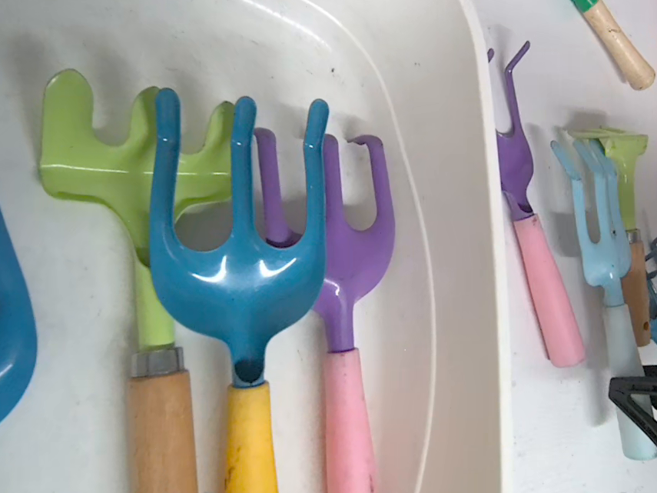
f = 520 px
the spot at pixel (449, 374) observed depth (millimetres) = 242
the spot at pixel (4, 317) camera distance (millimetres) = 191
line length the spot at pixel (251, 451) to the spot at pixel (602, 441) (millimetres) = 292
